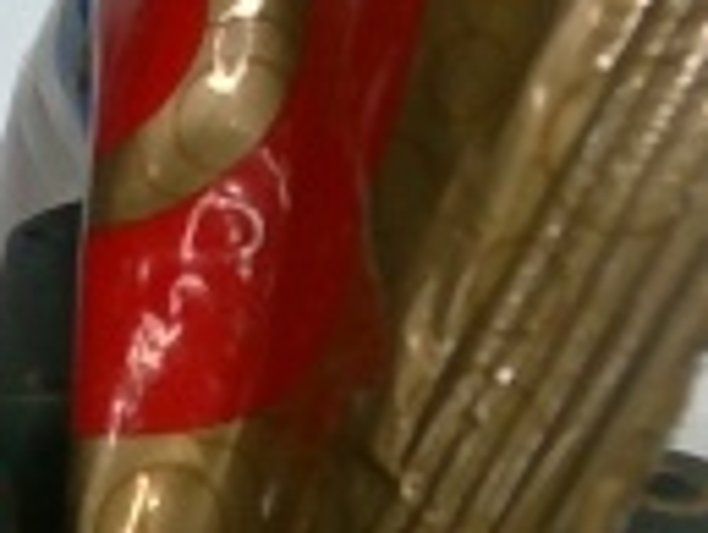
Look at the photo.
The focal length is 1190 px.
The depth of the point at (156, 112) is 73 mm.
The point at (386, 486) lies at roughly 64 mm from the camera.
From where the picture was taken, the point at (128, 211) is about 72 mm away.
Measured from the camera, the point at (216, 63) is 73 mm away.
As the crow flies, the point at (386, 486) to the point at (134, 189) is 24 mm.
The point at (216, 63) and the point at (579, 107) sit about 23 mm from each other.
